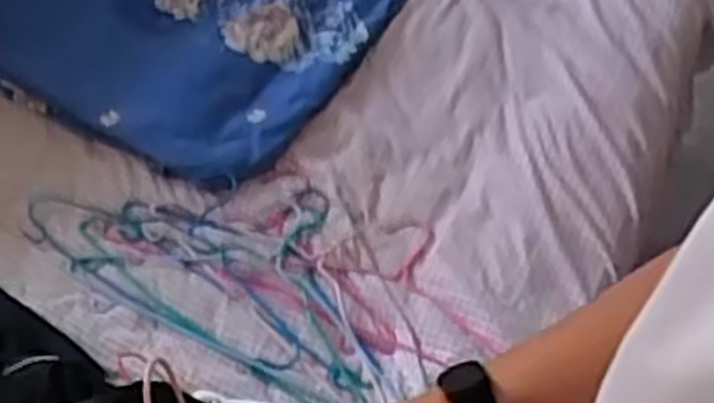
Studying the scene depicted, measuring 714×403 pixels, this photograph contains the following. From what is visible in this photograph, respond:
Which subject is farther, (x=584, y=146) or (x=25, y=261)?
(x=584, y=146)

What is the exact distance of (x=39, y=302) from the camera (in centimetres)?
120.9

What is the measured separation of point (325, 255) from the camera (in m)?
1.31

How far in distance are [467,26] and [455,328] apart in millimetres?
520

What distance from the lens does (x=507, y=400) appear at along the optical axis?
498mm

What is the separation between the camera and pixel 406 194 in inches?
54.83

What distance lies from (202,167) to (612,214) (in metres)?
0.55

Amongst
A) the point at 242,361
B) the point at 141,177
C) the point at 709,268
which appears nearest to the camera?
the point at 709,268

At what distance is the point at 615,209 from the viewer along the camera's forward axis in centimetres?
143.6

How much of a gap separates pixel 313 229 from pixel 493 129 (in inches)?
12.73

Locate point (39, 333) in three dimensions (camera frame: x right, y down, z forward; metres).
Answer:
(-0.368, 0.155, 1.166)

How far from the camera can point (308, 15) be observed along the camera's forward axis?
1.54 metres

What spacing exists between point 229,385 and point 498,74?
648mm

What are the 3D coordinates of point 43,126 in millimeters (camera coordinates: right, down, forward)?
(-434, -103, 1378)

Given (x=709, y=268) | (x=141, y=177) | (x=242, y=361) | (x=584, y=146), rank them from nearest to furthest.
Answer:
(x=709, y=268) < (x=242, y=361) < (x=141, y=177) < (x=584, y=146)

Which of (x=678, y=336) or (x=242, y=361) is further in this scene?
(x=242, y=361)

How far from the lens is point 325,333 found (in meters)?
1.26

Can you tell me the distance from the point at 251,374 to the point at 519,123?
21.75 inches

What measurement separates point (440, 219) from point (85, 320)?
48.4 centimetres

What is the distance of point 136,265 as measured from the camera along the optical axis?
50.25 inches

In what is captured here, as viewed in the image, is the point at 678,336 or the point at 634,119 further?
the point at 634,119

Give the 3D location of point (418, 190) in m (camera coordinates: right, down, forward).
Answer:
(0.081, -0.016, 1.408)

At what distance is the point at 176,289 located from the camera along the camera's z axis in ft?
4.16
